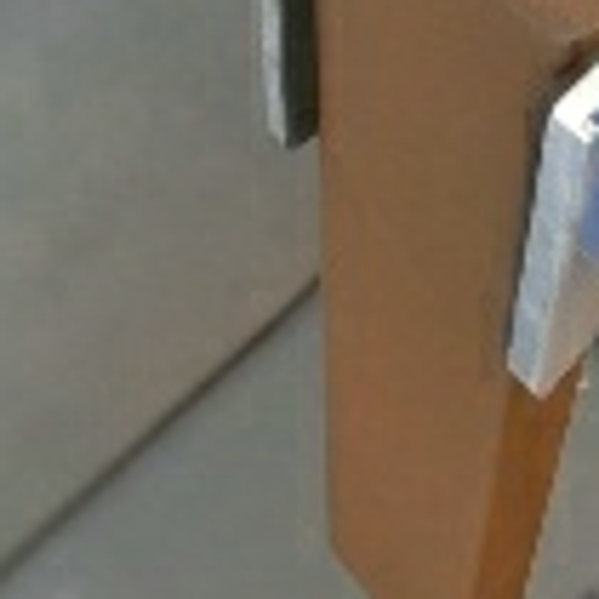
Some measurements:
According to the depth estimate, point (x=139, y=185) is forty-six centimetres from the camera.
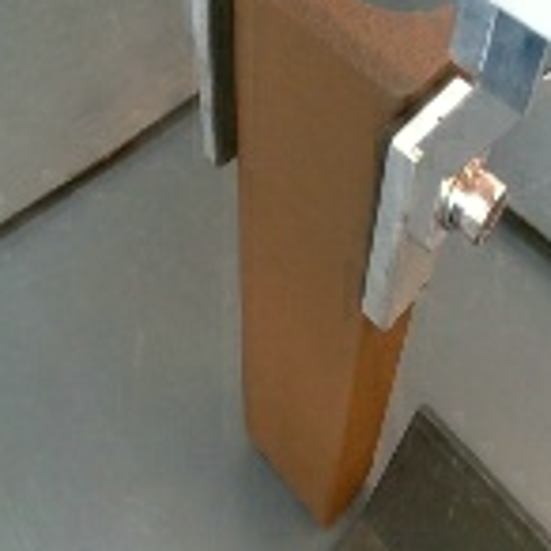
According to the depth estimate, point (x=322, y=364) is eighteen centimetres from the camera.
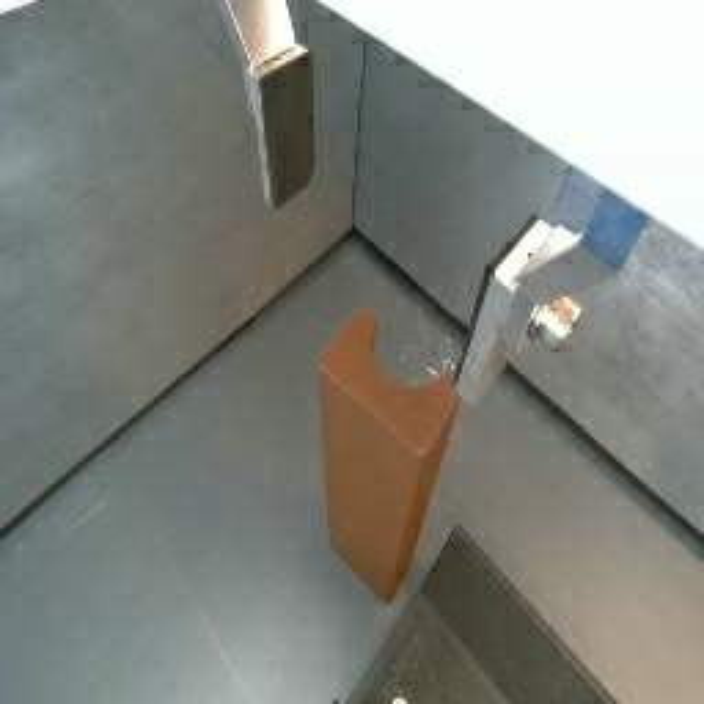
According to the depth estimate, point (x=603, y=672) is twenty-five centimetres from the camera.
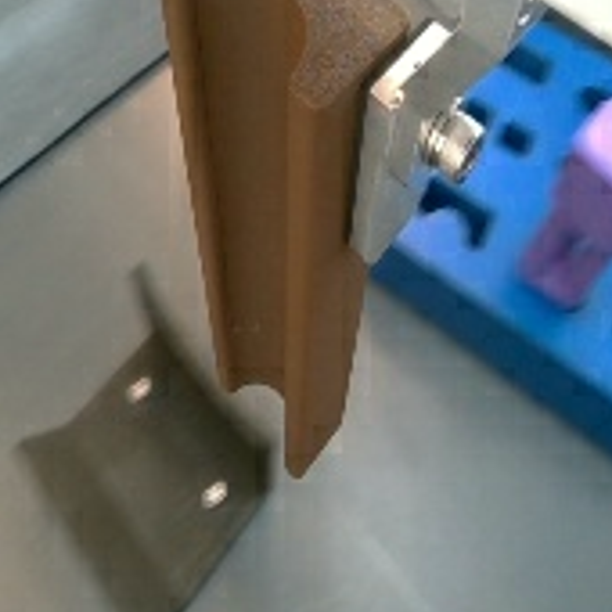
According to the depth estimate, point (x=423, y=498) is thirty-eight centimetres from the camera.
